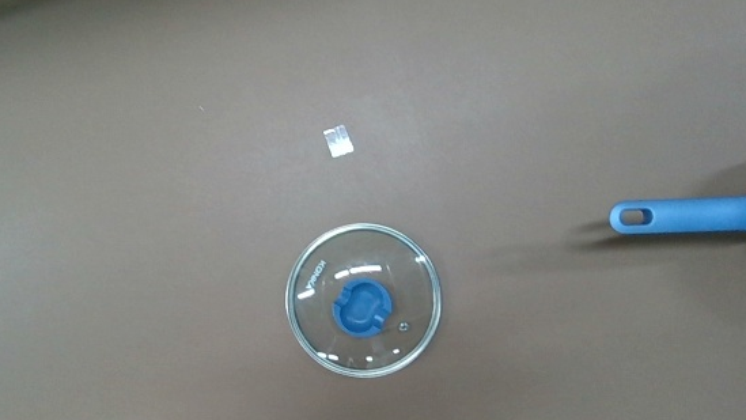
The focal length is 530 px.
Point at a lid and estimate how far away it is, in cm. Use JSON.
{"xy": [363, 302], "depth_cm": 55.5}
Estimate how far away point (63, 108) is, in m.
0.613
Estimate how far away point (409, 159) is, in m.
0.576
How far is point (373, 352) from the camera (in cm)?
58.9
